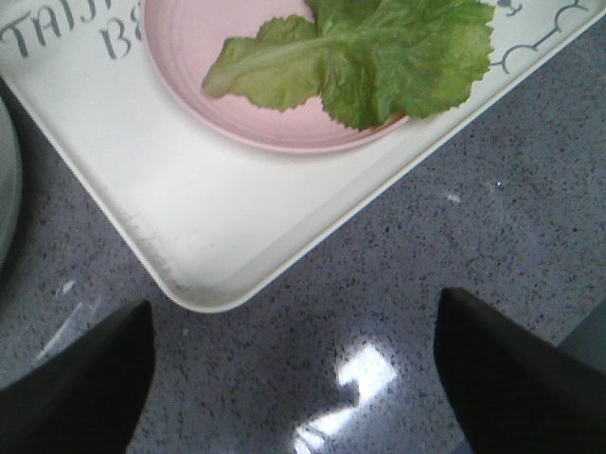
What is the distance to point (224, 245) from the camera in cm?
27.6

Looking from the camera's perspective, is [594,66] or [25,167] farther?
[594,66]

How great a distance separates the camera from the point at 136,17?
32.5 cm

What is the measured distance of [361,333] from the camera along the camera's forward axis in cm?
26.7

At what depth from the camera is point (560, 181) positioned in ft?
0.980

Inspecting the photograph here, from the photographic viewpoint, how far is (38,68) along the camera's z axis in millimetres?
309

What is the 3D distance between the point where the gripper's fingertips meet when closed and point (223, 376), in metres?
0.155

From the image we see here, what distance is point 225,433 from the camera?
249 mm

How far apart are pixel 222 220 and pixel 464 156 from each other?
0.524ft

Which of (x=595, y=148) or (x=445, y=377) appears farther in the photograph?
(x=595, y=148)

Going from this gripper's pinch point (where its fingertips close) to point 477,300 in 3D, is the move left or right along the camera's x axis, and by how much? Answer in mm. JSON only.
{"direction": "right", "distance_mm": 43}

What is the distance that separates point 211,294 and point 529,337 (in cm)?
19.5

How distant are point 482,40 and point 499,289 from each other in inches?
5.72

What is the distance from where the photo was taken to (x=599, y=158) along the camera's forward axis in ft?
0.999

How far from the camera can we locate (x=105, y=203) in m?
0.274

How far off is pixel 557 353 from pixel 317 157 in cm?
21.9

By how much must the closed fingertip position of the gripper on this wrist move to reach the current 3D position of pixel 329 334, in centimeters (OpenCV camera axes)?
(2.1, 4.2, 14.5)

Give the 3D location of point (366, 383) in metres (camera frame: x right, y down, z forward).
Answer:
(0.041, 0.097, 0.259)

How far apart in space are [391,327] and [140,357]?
0.634ft

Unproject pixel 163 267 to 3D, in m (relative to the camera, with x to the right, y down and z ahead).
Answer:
(-0.073, 0.034, 0.266)

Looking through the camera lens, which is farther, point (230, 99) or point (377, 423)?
point (230, 99)

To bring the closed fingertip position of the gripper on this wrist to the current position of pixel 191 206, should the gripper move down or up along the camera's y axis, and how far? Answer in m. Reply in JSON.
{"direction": "up", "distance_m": 0.030}

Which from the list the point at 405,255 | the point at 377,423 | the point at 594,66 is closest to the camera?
the point at 377,423

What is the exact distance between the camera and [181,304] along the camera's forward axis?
0.842 ft

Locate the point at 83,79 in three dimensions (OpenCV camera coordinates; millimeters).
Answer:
(-136, -83, 308)

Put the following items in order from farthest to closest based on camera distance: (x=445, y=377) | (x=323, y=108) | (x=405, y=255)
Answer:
(x=323, y=108)
(x=405, y=255)
(x=445, y=377)

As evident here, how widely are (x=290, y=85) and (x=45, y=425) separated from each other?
25.8cm
